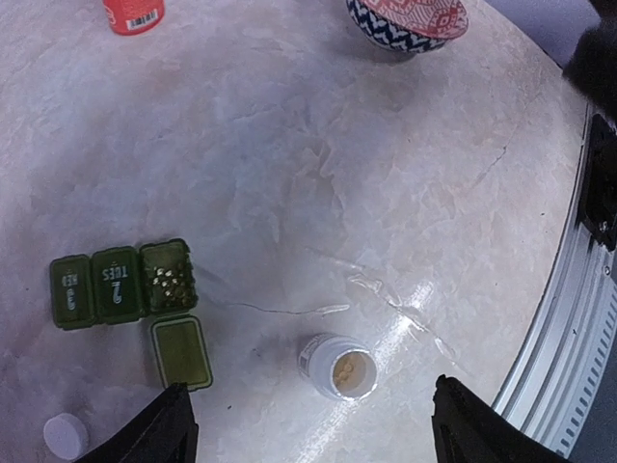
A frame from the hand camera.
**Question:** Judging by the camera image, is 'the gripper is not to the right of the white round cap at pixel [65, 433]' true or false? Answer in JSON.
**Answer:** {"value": "false"}

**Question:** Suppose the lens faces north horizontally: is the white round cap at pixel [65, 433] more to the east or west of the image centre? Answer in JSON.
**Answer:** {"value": "west"}

